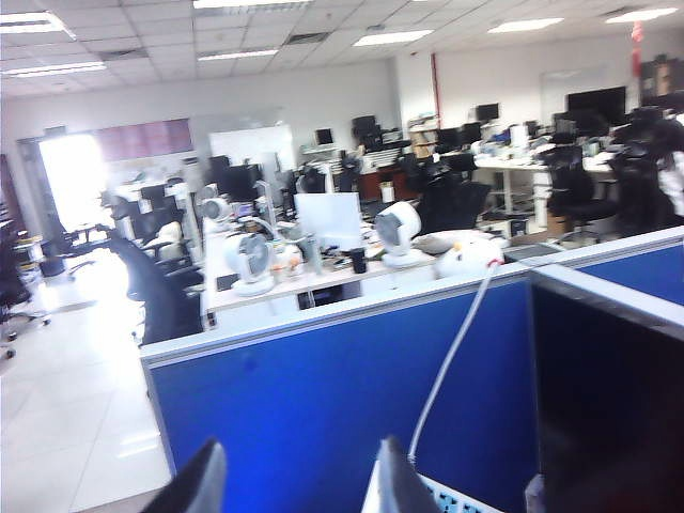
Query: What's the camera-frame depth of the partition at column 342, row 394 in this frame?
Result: 73.2cm
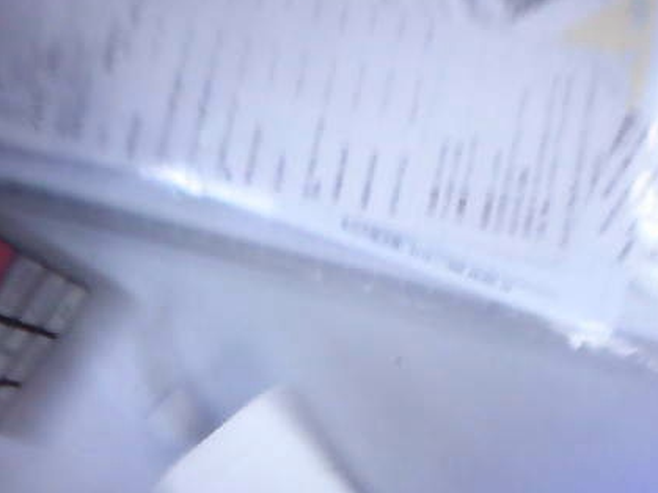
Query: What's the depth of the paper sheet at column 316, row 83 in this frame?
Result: 25.4cm
